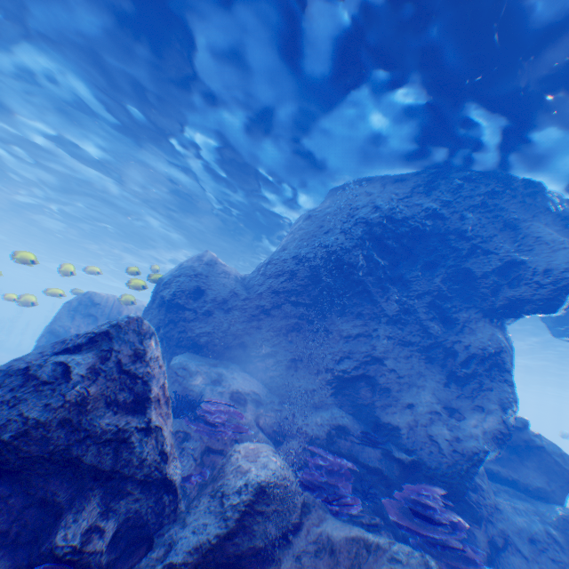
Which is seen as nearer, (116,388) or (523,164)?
(116,388)

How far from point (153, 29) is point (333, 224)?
24.6 ft

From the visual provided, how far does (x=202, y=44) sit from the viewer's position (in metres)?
7.85

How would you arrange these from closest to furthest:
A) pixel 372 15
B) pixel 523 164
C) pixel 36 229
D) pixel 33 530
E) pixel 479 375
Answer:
pixel 33 530 < pixel 372 15 < pixel 479 375 < pixel 523 164 < pixel 36 229

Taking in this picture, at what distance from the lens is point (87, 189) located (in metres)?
17.3

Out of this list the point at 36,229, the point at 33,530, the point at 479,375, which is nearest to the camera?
the point at 33,530

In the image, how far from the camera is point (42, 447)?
3555 mm

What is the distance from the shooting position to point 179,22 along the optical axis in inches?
294

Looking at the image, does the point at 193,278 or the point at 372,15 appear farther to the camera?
the point at 193,278

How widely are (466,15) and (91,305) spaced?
1481 centimetres

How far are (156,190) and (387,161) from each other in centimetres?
1200

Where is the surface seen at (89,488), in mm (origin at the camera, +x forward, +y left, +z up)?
(3844, 2637, -2757)

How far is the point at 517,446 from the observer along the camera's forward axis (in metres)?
8.81

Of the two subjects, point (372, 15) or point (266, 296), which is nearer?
point (372, 15)

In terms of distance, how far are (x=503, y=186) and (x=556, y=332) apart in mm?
8711

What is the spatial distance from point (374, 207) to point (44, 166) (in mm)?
18127

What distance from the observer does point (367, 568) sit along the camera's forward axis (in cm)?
398

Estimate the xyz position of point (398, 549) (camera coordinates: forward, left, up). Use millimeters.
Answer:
(4078, -1638, -3804)

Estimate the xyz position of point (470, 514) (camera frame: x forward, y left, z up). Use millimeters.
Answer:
(6855, -4488, -5538)

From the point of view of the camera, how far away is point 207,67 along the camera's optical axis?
331 inches

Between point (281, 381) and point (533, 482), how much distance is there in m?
8.02

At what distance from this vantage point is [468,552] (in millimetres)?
5508

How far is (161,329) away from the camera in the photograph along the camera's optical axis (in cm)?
1002
